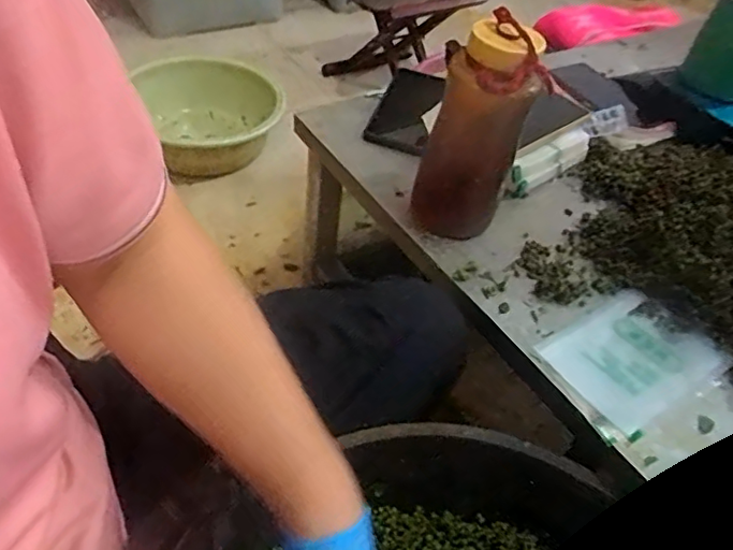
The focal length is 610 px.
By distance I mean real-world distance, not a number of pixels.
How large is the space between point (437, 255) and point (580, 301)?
0.143 meters

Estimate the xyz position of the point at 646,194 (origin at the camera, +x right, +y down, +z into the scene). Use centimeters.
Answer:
(32.1, -9.2, 71.2)

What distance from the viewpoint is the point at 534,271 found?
0.617m

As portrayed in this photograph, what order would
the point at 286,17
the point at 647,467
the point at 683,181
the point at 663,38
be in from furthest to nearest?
the point at 286,17 > the point at 663,38 > the point at 683,181 > the point at 647,467

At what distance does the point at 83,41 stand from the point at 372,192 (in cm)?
45.1

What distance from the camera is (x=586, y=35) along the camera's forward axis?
5.016 ft

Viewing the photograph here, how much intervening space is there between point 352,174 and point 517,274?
227 mm

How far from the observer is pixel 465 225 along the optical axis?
0.628 meters

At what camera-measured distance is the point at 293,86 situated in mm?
1885

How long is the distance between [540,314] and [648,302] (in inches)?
4.22

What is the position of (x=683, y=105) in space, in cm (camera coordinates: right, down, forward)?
(44.6, -23.9, 87.8)

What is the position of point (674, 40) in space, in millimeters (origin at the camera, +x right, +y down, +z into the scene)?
(512, -391, 1034)

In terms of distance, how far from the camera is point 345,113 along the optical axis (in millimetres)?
803

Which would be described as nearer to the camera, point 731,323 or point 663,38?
point 731,323

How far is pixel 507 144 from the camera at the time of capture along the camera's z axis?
0.592 meters

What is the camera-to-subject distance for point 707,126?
85.3 cm

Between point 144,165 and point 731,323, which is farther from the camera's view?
point 731,323

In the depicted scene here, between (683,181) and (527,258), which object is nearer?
(527,258)

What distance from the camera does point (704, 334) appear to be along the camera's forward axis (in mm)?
559

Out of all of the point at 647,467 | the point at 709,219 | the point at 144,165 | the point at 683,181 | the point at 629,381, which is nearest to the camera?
the point at 144,165

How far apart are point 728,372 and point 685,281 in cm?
9.1

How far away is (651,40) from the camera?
105.8 cm

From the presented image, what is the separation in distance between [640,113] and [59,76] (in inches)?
34.15
